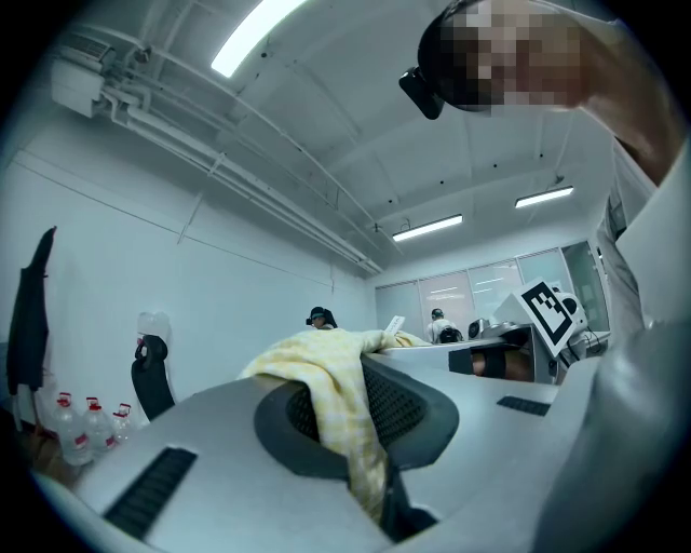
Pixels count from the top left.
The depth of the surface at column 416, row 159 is 2.09 metres.
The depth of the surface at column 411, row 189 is 2.68 metres.
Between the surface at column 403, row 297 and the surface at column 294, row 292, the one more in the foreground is the surface at column 294, row 292.
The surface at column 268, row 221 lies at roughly 2.12 metres from the camera.
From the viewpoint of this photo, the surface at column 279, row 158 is 2.00 metres away.
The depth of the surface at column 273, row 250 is 2.11 metres.
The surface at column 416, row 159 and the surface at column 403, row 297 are 2.67 metres apart.
